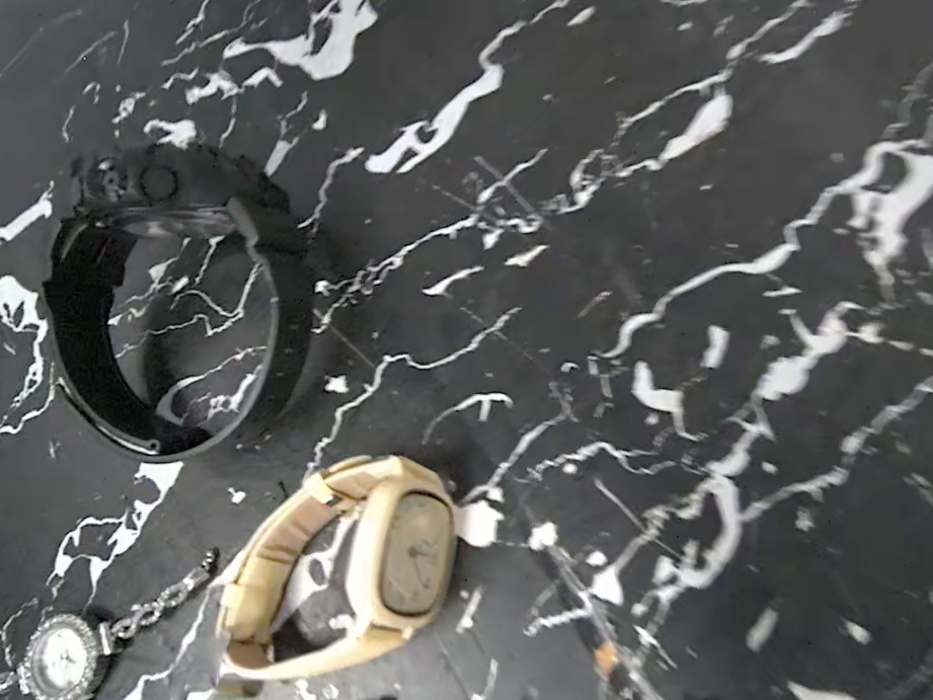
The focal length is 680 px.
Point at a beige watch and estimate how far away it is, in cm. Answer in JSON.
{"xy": [375, 562], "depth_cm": 15.7}
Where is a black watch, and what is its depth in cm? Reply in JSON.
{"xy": [184, 299], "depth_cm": 22.2}
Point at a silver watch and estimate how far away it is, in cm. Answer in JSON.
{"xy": [63, 655], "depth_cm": 19.4}
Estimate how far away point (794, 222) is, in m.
0.197
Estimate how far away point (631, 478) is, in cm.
18.7
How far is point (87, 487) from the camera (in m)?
0.212
